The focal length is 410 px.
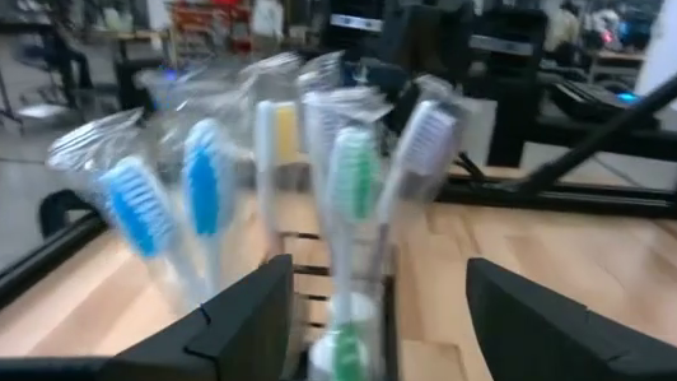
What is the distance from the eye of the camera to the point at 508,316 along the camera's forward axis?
82 mm

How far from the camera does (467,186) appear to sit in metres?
0.58

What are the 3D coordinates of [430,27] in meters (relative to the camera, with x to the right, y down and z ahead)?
(0.072, -0.127, 0.324)

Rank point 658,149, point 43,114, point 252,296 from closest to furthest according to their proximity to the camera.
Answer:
point 252,296, point 658,149, point 43,114

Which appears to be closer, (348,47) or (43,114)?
(348,47)

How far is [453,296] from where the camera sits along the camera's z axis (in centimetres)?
37.7

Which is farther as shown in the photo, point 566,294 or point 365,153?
point 566,294

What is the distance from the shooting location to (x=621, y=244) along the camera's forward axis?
48.9cm

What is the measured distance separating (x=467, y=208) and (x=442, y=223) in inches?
2.82

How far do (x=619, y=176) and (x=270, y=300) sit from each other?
2.349 feet

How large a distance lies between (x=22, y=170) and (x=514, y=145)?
2.98 meters

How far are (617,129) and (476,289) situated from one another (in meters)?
0.55

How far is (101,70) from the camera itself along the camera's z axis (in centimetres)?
366.8

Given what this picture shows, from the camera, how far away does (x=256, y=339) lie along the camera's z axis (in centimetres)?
7.6

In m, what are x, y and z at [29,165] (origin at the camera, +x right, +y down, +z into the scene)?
(-2.037, -0.167, 2.718)

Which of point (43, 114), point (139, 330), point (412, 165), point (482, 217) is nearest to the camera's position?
point (412, 165)

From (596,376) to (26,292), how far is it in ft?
1.37

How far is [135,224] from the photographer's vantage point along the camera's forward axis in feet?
0.40

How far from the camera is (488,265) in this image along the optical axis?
0.320ft

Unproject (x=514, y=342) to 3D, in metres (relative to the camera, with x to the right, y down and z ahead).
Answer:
(0.035, 0.030, 0.081)

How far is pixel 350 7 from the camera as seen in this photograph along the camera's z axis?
1.199ft

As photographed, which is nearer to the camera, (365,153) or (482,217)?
(365,153)

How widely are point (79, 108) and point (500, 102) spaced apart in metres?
3.73
